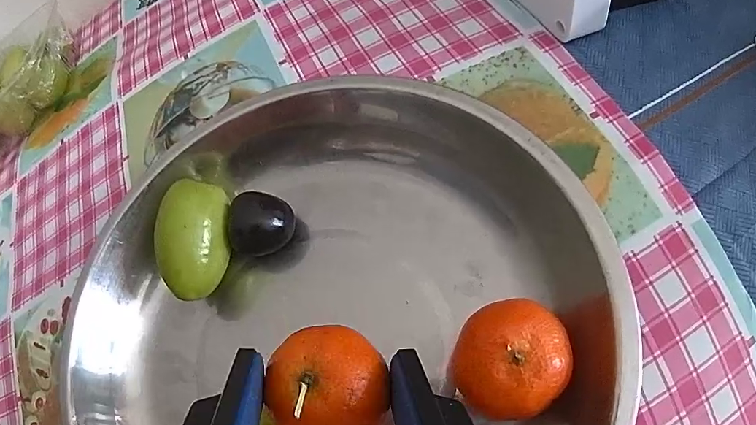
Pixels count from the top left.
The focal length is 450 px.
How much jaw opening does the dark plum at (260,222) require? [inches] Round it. About 1 inch.
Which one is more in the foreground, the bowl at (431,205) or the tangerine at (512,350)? the tangerine
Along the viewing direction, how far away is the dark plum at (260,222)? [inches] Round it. Its depth is about 7 inches.
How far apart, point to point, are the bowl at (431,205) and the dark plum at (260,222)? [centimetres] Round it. The distance is about 7 centimetres.
